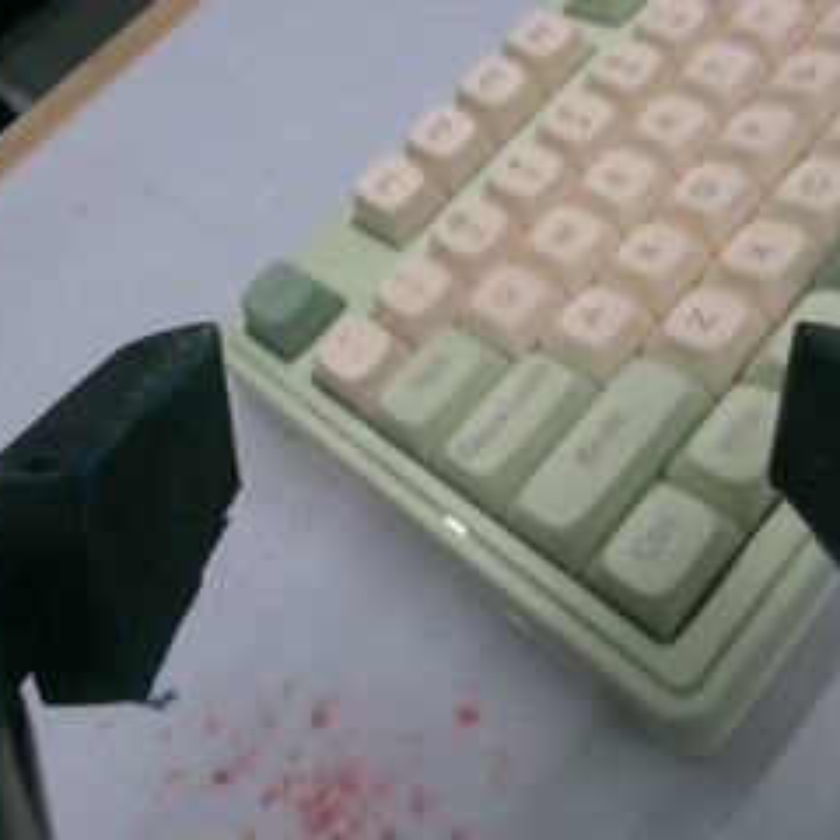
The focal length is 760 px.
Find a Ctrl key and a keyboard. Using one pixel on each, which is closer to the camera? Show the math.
Ctrl key: pixel (670, 551), depth: about 12.1 cm
Keyboard: pixel (698, 173), depth: about 16.0 cm
Comparison: 12.1 < 16.0
Answer: Ctrl key
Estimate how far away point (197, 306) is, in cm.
24.6
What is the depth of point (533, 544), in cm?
13.6
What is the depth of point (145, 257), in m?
0.27
